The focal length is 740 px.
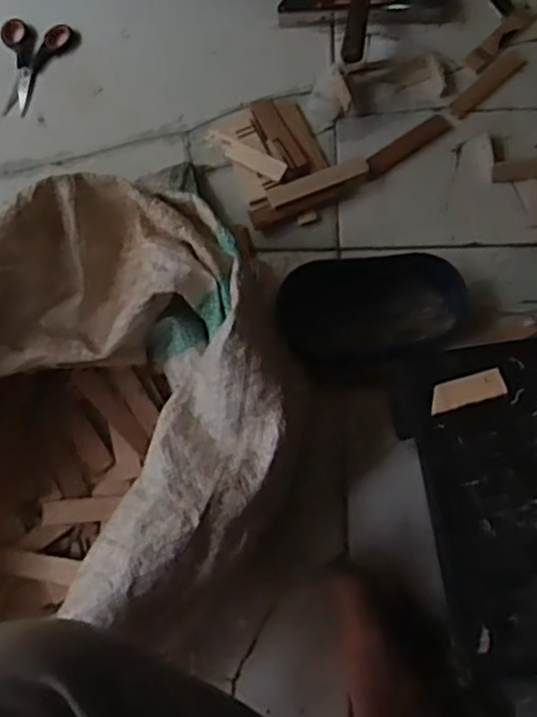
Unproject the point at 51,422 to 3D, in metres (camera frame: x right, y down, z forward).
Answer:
(-0.179, 0.050, 0.626)

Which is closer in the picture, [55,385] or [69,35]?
[55,385]

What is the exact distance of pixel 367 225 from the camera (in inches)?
26.63

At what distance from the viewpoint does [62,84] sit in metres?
0.737

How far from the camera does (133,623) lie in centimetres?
47.0

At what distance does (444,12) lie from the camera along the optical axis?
70.9 cm

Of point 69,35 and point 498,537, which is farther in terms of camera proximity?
point 69,35

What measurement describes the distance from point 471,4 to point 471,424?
47.8cm

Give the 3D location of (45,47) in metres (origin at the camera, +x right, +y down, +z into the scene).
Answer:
(-0.230, -0.325, 0.747)

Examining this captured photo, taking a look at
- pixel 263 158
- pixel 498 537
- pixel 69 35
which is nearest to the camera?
pixel 498 537

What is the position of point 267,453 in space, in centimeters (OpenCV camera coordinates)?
(0.0, 6.1, 50.5)

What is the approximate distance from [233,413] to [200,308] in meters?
0.094

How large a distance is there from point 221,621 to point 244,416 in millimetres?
167

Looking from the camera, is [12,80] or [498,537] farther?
[12,80]

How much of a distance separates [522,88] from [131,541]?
0.661 m

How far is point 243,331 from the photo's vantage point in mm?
492

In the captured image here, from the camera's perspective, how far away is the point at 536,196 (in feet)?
2.156

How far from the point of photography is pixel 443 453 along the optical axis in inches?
19.02

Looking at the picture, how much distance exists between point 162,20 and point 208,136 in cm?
15.0

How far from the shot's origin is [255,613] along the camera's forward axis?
58.1cm

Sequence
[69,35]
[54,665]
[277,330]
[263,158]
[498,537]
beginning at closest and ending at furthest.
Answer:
[54,665] → [498,537] → [277,330] → [263,158] → [69,35]

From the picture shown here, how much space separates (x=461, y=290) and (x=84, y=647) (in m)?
0.409

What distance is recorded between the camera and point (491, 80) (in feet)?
2.304
